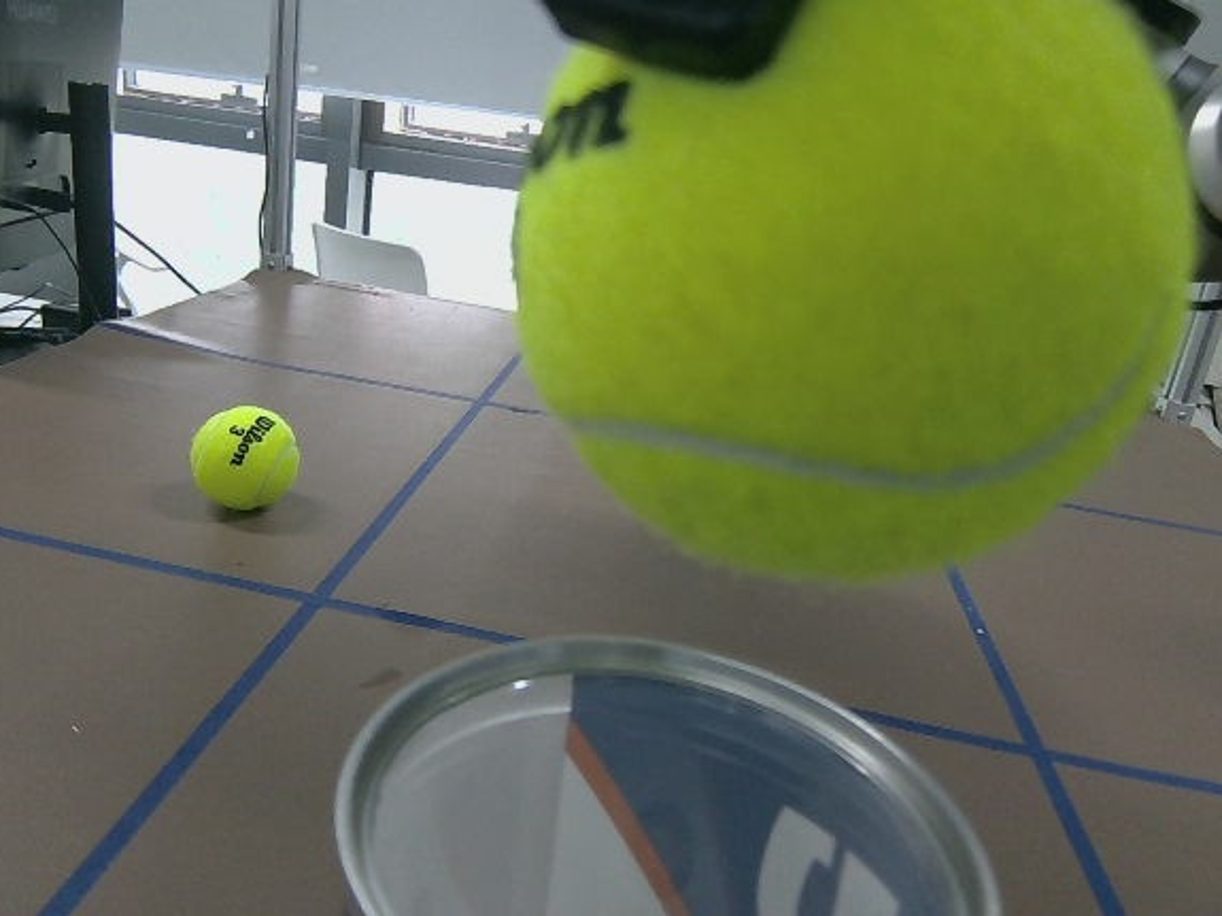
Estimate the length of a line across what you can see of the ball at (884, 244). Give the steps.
True span: about 6.8 cm
Edges: (558, 415), (1167, 97)
Apparent span = sqrt((1167 - 558)^2 + (415 - 97)^2) = 687 px
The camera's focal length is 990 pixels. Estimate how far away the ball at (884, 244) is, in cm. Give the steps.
Depth = focal length * true span / apparent span = 990 * 6.8 / 687 = 9.8 cm
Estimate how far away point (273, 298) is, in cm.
119.7
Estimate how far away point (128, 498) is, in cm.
65.3
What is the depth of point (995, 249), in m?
0.088
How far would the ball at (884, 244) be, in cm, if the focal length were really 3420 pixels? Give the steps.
Depth = focal length * true span / apparent span = 3420 * 6.8 / 687 = 33.9 cm
